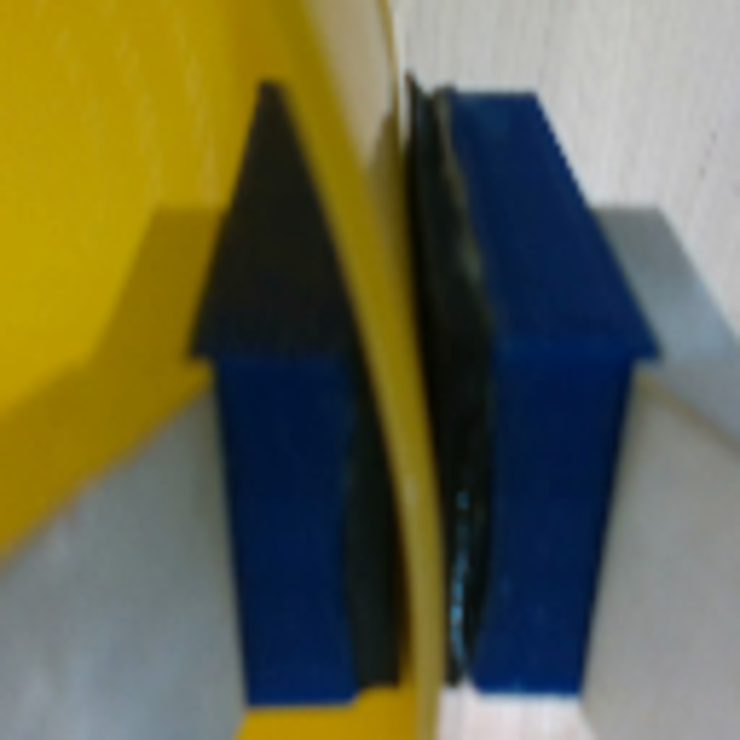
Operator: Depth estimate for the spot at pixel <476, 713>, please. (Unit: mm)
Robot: 449 millimetres
